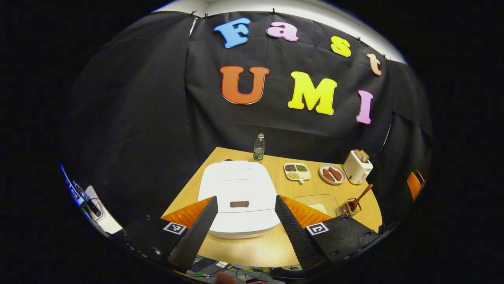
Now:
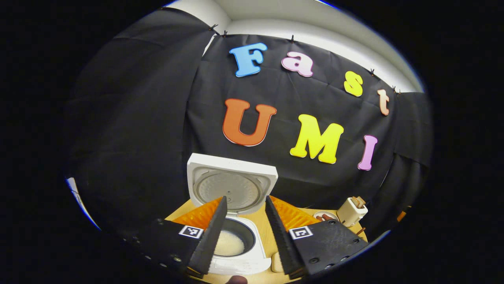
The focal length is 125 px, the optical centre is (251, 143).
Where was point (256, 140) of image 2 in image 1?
[254, 98]
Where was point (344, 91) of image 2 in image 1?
[332, 52]
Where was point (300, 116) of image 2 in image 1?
[292, 73]
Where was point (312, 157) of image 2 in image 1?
[309, 108]
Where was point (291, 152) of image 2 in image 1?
[289, 105]
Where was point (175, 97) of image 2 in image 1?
[172, 75]
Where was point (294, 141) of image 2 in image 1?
[290, 95]
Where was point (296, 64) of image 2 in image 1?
[281, 32]
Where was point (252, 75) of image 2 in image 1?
[241, 45]
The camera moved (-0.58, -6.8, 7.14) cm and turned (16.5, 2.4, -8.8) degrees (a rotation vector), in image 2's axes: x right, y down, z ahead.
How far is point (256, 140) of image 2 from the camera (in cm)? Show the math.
In image 1: (254, 98)
Lens distortion: too large to triangulate
Depth by eye: about 75.2 cm
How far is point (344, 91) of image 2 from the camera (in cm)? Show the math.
In image 1: (332, 52)
Lens distortion: too large to triangulate
Depth by eye: about 61.2 cm
